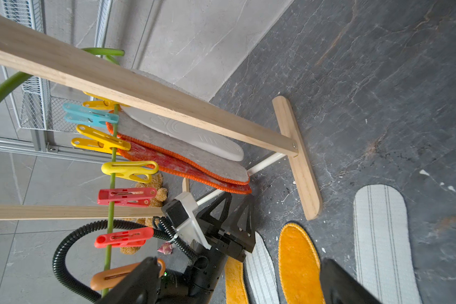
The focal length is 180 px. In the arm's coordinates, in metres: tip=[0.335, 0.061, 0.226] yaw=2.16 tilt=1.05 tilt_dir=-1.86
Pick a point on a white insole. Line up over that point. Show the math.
White insole: at (381, 240)
Going straight down, the gripper lands at: (367, 238)
Gap right in the picture ~ 0.015 m
Gap up in the picture ~ -0.001 m
Picture right, in the arm's axes = (cos(yaw), sin(yaw)) = (cos(2.16), sin(2.16)) = (-0.556, 0.831)
Picture up, in the arm's axes = (-sin(yaw), cos(yaw)) = (-0.831, -0.556)
Move = gap right * picture right + gap up * picture up = 0.015 * (-0.556, 0.831) + (-0.001) * (-0.831, -0.556) = (-0.008, 0.013) m
New position = tip + move = (0.335, 0.061) + (-0.008, 0.013) = (0.327, 0.074) m
Distance to move = sqrt((-0.008)**2 + 0.013**2) = 0.015 m
Lined up to begin with (within 0.02 m)? 0.015 < 0.02, so yes
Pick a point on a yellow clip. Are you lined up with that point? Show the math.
Yellow clip: at (127, 169)
Going straight down, the gripper lands at: (367, 238)
Gap right in the picture ~ -0.171 m
Gap up in the picture ~ 0.072 m
Picture right, in the arm's axes = (cos(yaw), sin(yaw)) = (cos(2.16), sin(2.16)) = (-0.556, 0.831)
Picture up, in the arm's axes = (-sin(yaw), cos(yaw)) = (-0.831, -0.556)
Move = gap right * picture right + gap up * picture up = -0.171 * (-0.556, 0.831) + 0.072 * (-0.831, -0.556) = (0.035, -0.182) m
New position = tip + move = (0.335, 0.061) + (0.035, -0.182) = (0.370, -0.121) m
Distance to move = sqrt(0.035**2 + (-0.182)**2) = 0.185 m
Lined up (within 0.02 m)? 0.185 >= 0.02, so no
